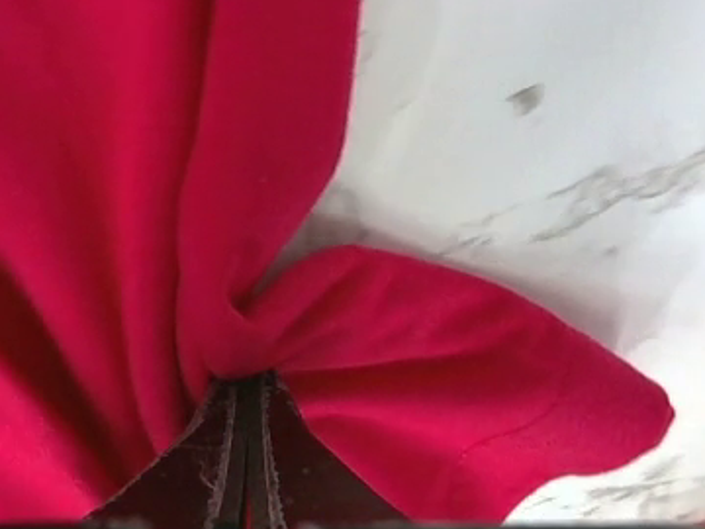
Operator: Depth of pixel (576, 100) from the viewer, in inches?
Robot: 5.5 in.
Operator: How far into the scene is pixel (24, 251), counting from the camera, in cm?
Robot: 12.7 cm.
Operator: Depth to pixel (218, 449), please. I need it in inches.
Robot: 3.9 in.
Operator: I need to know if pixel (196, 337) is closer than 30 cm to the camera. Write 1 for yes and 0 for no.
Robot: 1
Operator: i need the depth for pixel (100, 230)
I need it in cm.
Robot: 13.0 cm.
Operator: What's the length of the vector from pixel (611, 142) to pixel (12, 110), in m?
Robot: 0.105 m.
